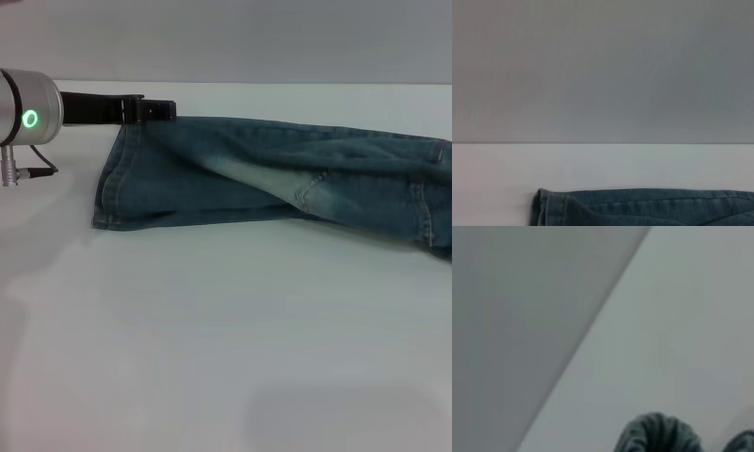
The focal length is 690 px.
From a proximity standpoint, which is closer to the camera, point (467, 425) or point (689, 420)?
point (689, 420)

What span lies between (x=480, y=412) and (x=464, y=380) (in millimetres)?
25

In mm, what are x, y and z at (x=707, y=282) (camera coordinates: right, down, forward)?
(47, -26, 317)

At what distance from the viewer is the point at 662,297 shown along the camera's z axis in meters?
0.344

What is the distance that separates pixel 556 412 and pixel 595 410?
1.68 inches

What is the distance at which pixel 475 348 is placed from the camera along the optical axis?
382 mm

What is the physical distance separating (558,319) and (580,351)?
0.023 metres

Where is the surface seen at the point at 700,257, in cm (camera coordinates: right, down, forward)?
(4.6, -3.8, 32.9)

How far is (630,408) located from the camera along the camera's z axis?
1.091 feet

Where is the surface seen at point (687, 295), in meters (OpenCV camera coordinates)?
(0.039, -0.021, 0.327)

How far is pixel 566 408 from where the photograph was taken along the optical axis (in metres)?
0.387

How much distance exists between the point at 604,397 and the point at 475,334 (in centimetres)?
8.0

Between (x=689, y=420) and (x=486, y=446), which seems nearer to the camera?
(x=689, y=420)

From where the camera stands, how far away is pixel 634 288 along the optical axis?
372 millimetres

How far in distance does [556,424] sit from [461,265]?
0.343ft

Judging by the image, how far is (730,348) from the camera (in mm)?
287

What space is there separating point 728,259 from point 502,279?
0.123 meters

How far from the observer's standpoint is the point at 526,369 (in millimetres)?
402

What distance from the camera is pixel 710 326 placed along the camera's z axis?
30.3cm

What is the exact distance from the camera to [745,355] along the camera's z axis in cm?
27.8
